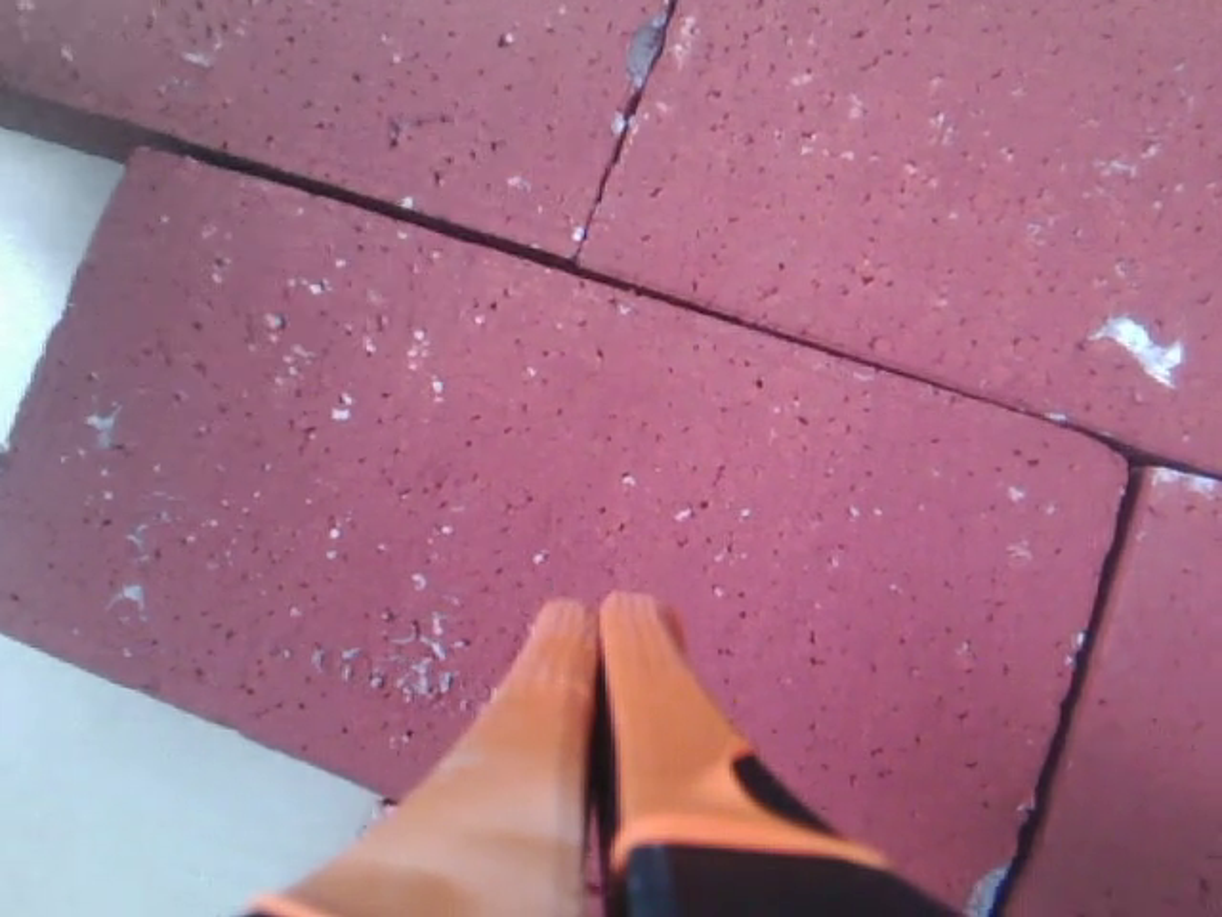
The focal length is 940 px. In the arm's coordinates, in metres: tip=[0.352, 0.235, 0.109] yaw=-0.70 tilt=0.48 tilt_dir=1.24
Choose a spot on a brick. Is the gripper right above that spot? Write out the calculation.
Brick: pixel (1127, 845)
Where the gripper would land: (666, 605)
Error right in the image ≈ 0.087 m
Error up in the image ≈ -0.042 m
Image right, in the arm's axes = (cos(yaw), sin(yaw)) = (cos(-0.70), sin(-0.70)) = (0.765, -0.644)
Image up, in the arm's axes = (-sin(yaw), cos(yaw)) = (0.644, 0.765)
Move = error right × image right + error up × image up = 0.087 × (0.765, -0.644) + (-0.042) × (0.644, 0.765) = (0.040, -0.088) m
New position = tip + move = (0.352, 0.235) + (0.040, -0.088) = (0.392, 0.147) m
Distance to move = √(0.040² + (-0.088)²) = 0.097 m
Lined up (within 0.02 m)? 0.097 ≥ 0.02, so no
